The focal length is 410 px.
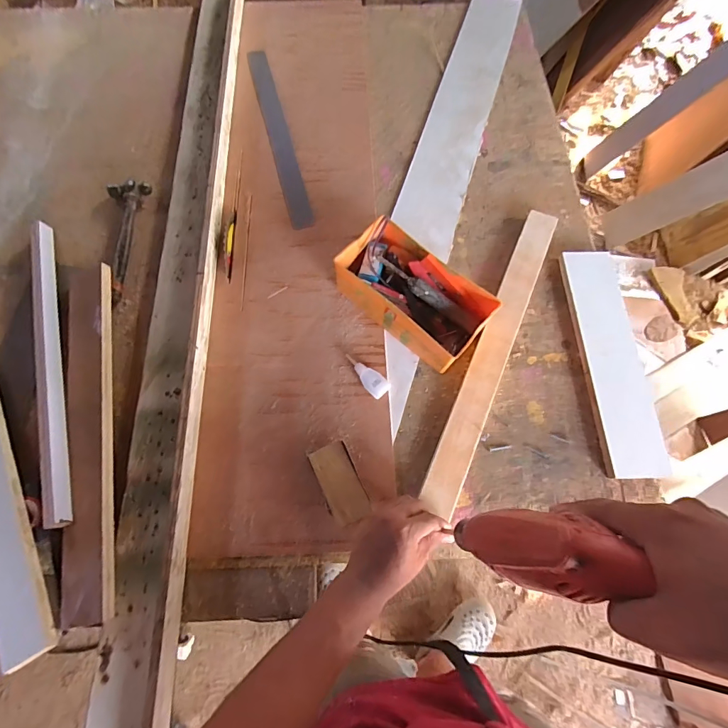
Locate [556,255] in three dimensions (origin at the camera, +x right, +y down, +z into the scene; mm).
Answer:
(342, -193, 728)

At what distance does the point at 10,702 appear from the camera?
1138mm

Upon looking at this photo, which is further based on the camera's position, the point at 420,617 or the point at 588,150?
the point at 588,150

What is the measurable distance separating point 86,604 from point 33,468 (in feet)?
0.645

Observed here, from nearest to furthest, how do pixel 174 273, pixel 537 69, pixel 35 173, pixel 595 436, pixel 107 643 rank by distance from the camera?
1. pixel 107 643
2. pixel 595 436
3. pixel 174 273
4. pixel 35 173
5. pixel 537 69

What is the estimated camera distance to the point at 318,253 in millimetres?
728

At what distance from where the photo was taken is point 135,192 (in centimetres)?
76.1

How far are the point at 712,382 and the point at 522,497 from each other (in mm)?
1287

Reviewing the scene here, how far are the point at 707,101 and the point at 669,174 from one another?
0.862 ft

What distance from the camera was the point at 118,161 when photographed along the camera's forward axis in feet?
2.624

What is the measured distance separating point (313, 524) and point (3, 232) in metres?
0.810

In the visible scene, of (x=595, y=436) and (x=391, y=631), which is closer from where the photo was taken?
(x=595, y=436)

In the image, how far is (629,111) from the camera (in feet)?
6.205

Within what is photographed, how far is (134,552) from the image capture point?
0.544 m

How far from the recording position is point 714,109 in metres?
1.475

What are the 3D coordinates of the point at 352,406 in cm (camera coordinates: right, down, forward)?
(-1.8, 6.5, 62.7)

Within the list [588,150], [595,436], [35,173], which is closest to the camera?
[595,436]

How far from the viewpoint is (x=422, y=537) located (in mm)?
506

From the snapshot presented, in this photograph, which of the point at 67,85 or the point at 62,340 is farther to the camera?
the point at 67,85

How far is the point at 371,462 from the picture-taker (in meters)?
0.598

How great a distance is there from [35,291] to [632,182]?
2139 millimetres

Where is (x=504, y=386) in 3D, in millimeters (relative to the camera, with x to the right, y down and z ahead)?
(222, 35, 652)

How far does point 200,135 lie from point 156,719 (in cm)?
92.2
